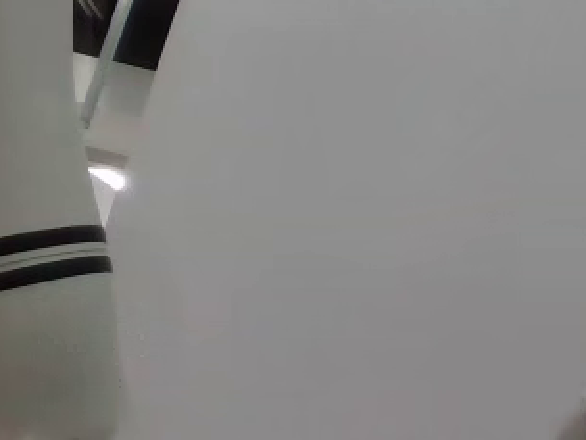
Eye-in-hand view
Q1. Estimate the distance from the camera to the spot at pixel (406, 93). I need it in centimeters. A rough figure will do.
A1. 84 cm

Q2. Depth to the spot at pixel (216, 110), please. I need it in centimeters. A rough figure will do.
A2. 85 cm

Q3. Quick one: depth of the spot at pixel (435, 339) (centimeters)? A rough figure will do.
A3. 80 cm

Q4. Compute the depth of the spot at pixel (171, 437) in camera coordinates. I need it in centimeters. A rough figure will do.
A4. 80 cm

